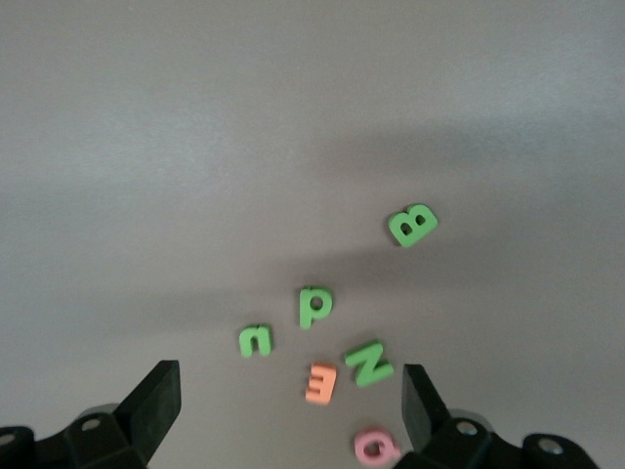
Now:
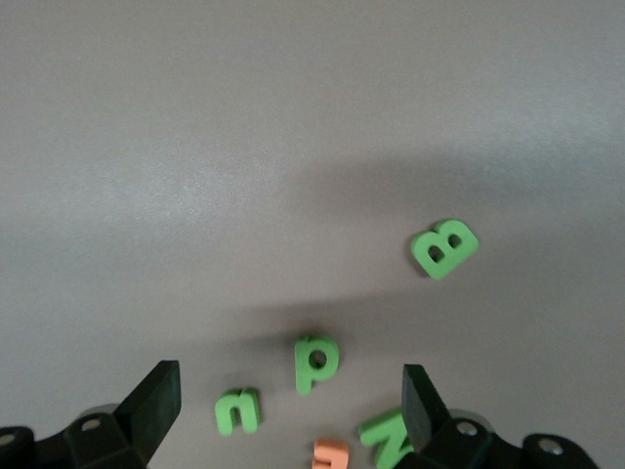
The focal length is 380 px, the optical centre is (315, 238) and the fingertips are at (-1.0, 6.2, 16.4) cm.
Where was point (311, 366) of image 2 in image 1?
[311, 308]
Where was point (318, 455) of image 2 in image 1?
[314, 373]
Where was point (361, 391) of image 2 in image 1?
[348, 327]
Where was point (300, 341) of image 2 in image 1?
[304, 289]
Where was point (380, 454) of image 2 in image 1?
[359, 373]
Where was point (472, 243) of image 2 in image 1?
[432, 222]
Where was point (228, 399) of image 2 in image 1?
[249, 330]
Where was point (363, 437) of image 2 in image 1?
[347, 360]
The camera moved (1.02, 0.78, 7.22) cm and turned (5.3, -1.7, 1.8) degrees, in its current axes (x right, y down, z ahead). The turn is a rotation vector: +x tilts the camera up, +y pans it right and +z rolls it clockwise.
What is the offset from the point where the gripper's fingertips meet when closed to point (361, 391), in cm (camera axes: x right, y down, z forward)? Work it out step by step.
In image 1: (348, 327)
Lens distortion: small
Without the rotation = (348, 327) rotated by (-5.3, 1.7, -1.8) degrees = (364, 364)
Shift in y = 364 - 391 = -27 px
Pixels from centre = 364 - 238 = 126 px
Depth = (focal length * move down - pixels from centre * move ahead) / shift = (380 * 0.78 - 126 * 7.22) / (-27) = (296.4 - 909.72) / (-27) = -613.32 / (-27) = 22.7 cm
Right of the camera = (x - centre x) * depth / focal length = (361 - 315) * 22.7 / 380 = 2.7 cm
Down from the camera = (y - centre y) * depth / focal length = (391 - 238) * 22.7 / 380 = 9.1 cm
Offset = (right, down, depth) - fingertips = (2.7, 9.1, 22.7) - (-1.0, 6.2, 16.4) = (3.7, 2.9, 6.3) cm
Would the fingertips close on that exact spot? no
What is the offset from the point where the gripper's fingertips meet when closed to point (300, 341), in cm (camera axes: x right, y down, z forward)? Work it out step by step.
In image 1: (304, 289)
Lens distortion: small
Without the rotation = (304, 289) rotated by (-5.3, 1.7, -1.8) degrees = (317, 325)
Shift in x = 317 - 300 = 17 px
Pixels from centre = 317 - 315 = 2 px
Depth = (focal length * move right - pixels from centre * move ahead) / shift = (380 * 1.02 - 2 * 7.22) / 17 = (387.6 - 14.44) / 17 = 373.16 / 17 = 22.0 cm
Right of the camera = (x - centre x) * depth / focal length = (300 - 315) * 22.0 / 380 = -0.9 cm
Down from the camera = (y - centre y) * depth / focal length = (341 - 238) * 22.0 / 380 = 6.0 cm
Offset = (right, down, depth) - fingertips = (-0.9, 6.0, 22.0) - (-1.0, 6.2, 16.4) = (0.1, -0.2, 5.6) cm
Would the fingertips close on that exact spot? no
